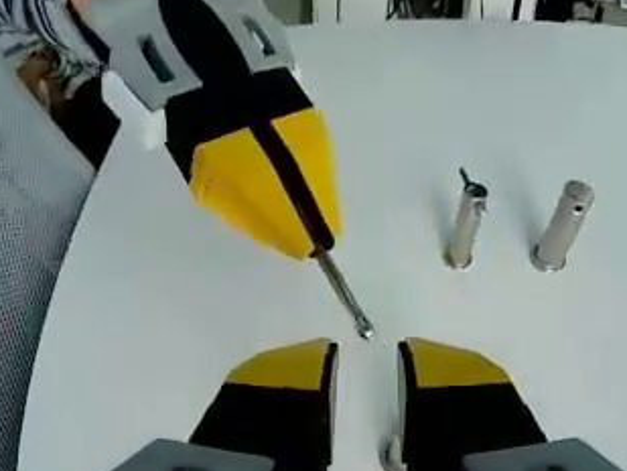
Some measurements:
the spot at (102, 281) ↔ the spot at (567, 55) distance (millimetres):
565
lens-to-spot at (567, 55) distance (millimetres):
446
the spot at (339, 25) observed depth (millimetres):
514
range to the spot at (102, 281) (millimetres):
269
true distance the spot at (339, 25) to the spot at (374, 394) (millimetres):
468
